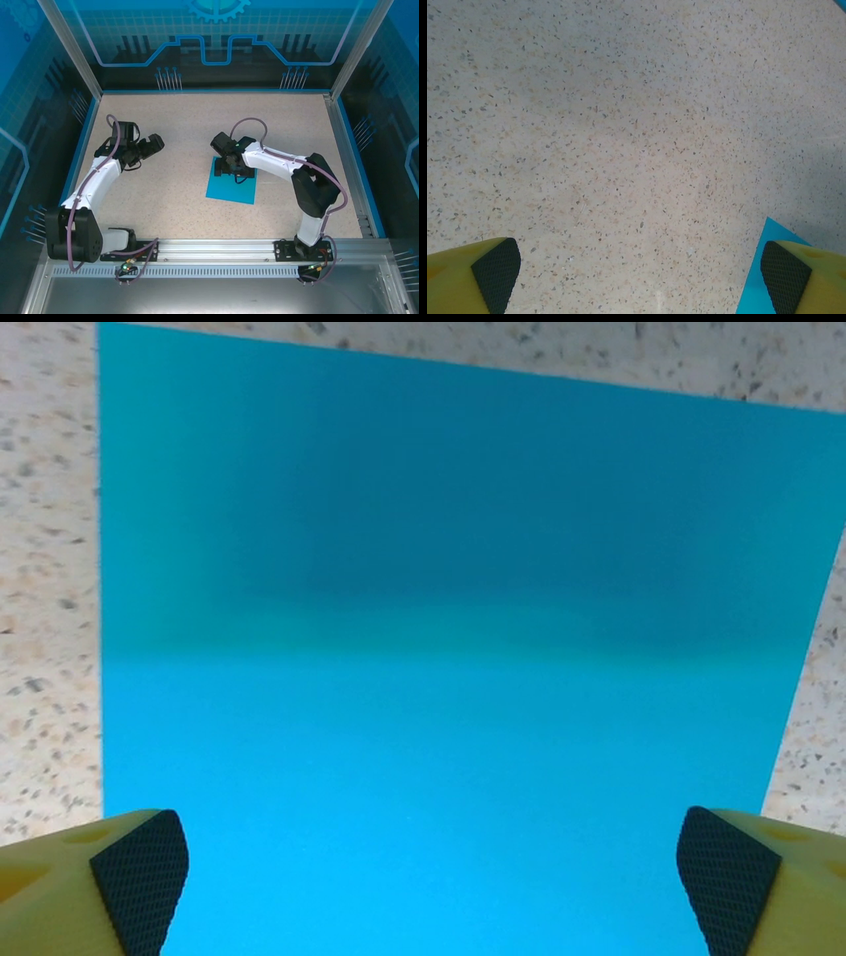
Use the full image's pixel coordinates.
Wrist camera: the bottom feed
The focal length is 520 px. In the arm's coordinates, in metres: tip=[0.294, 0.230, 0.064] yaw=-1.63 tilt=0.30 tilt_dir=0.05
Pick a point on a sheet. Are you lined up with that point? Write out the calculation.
Sheet: pixel (437, 652)
Spot straight below the gripper: (437, 738)
Error right in the image ~ 0.001 m
Error up in the image ~ 0.025 m
Image right, in the arm's axes = (cos(yaw), sin(yaw)) = (cos(-1.63), sin(-1.63)) = (-0.059, -0.998)
Image up, in the arm's axes = (-sin(yaw), cos(yaw)) = (0.998, -0.059)
Move = error right * image right + error up * image up = 0.001 * (-0.059, -0.998) + 0.025 * (0.998, -0.059) = (0.025, -0.002) m
Target = tip + move = (0.294, 0.230) + (0.025, -0.002) = (0.319, 0.228) m
Distance to move = sqrt(0.025**2 + (-0.002)**2) = 0.025 m
Lined up (within 0.02 m)? 0.025 >= 0.02, so no
